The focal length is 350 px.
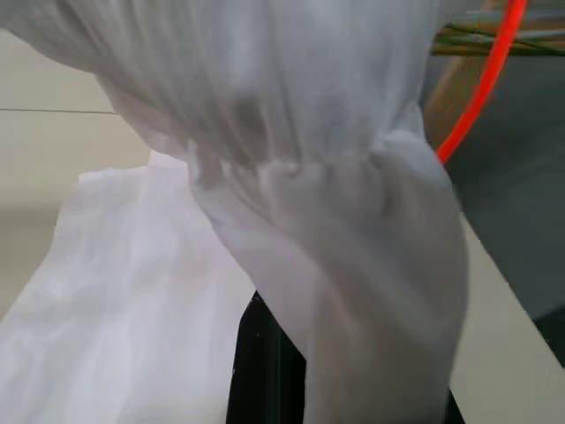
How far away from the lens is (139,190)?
315 mm

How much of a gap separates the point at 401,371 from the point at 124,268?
0.23m

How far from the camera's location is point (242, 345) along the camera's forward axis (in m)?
0.08

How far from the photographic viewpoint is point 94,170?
32.2cm

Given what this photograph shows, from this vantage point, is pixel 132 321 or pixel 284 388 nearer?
pixel 284 388

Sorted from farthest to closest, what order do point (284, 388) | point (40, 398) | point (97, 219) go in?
point (97, 219) → point (40, 398) → point (284, 388)

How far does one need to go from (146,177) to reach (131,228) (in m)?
0.06

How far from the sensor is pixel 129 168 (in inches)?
13.08

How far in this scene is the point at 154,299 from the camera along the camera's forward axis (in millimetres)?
249

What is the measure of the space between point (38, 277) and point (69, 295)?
0.03 metres

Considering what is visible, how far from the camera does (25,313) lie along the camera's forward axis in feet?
0.74

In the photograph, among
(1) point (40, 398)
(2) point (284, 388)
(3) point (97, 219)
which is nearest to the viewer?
(2) point (284, 388)

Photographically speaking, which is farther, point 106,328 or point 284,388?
point 106,328

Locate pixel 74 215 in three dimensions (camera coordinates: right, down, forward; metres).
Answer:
(-0.170, 0.003, 0.284)

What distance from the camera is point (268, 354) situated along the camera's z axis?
62mm

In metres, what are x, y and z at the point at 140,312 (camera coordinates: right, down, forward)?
(-0.097, 0.070, 0.240)

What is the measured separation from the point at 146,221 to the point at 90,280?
6.6 cm

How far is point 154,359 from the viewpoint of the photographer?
22.1cm

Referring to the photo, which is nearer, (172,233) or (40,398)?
(40,398)

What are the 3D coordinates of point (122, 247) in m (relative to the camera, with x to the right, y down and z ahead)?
(-0.124, 0.028, 0.272)

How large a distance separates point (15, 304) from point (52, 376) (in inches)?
2.35

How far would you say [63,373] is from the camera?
0.679 ft

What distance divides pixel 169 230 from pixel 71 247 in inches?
2.91
